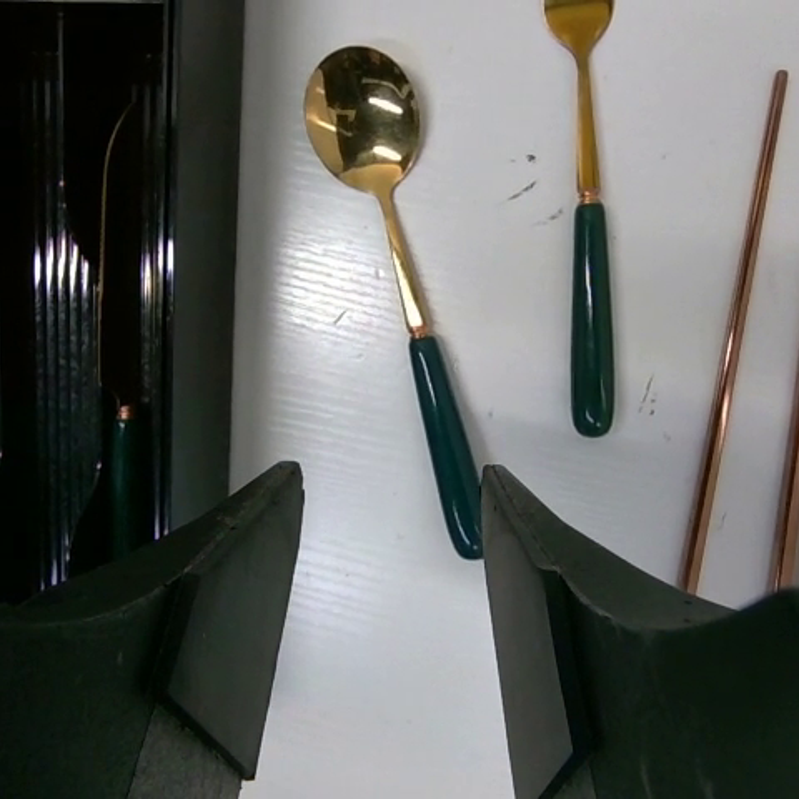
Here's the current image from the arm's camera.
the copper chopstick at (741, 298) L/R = Right
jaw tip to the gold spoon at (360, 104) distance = 0.14 m
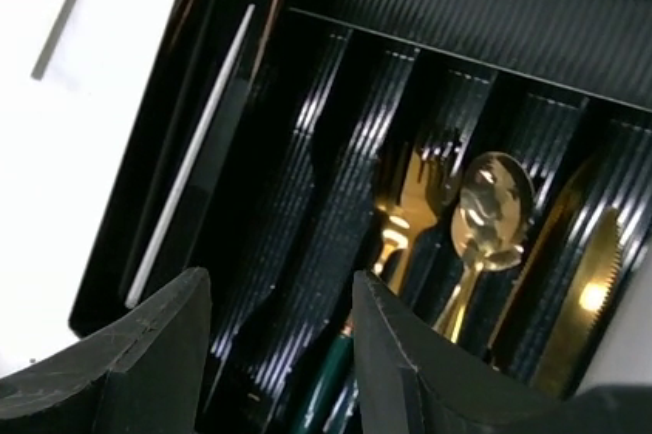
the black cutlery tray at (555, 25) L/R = Right
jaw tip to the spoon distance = 0.16 m
